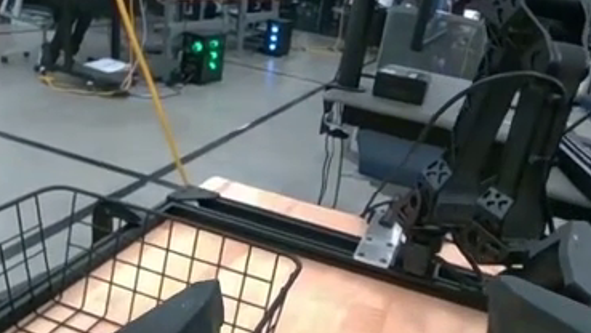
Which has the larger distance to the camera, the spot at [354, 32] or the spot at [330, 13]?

The spot at [330, 13].

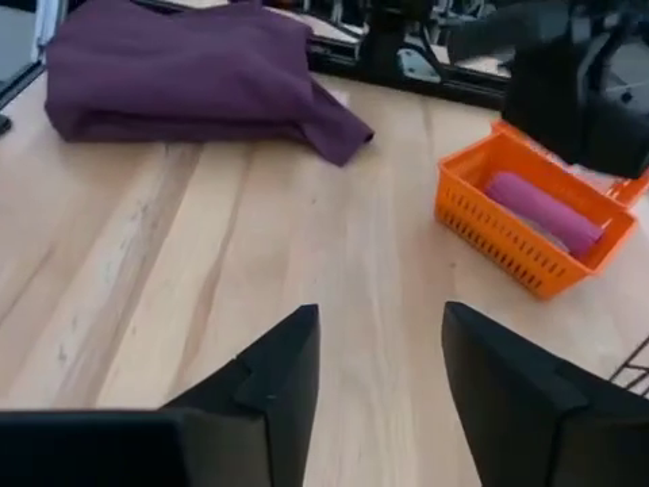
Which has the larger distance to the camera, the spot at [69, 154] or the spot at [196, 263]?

The spot at [69, 154].

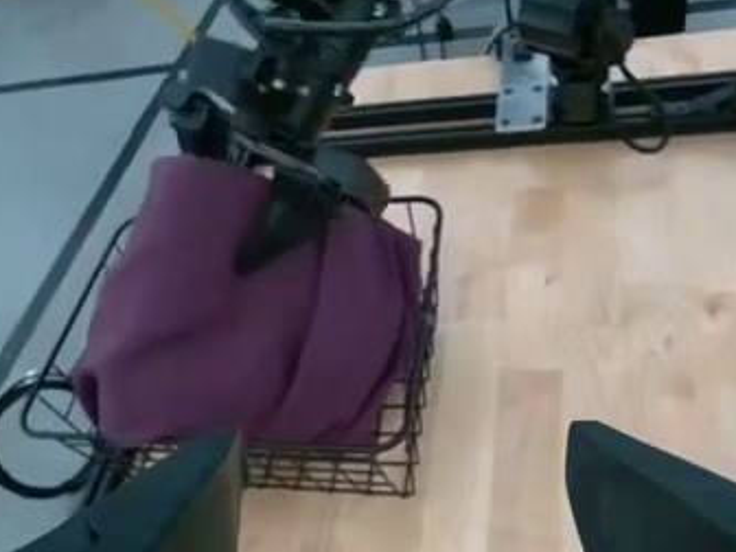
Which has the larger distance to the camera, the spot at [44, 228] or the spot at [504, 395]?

The spot at [44, 228].

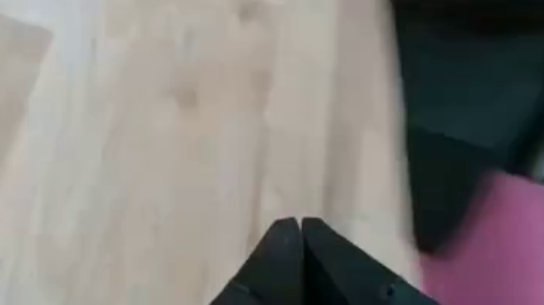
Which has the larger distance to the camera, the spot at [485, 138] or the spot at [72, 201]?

The spot at [72, 201].

